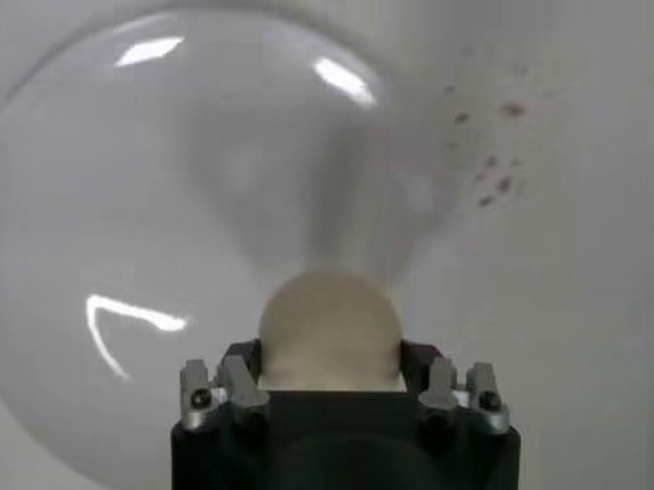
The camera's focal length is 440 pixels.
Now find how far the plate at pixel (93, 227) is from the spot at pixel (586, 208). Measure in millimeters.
Roughly 367 mm.
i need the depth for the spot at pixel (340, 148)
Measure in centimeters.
Roughly 30.0 cm.
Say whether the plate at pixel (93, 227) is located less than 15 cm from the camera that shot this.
No.
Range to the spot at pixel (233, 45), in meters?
Roughly 0.273 m.
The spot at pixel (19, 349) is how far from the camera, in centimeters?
Roughly 27.9 cm.
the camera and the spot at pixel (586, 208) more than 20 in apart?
No.
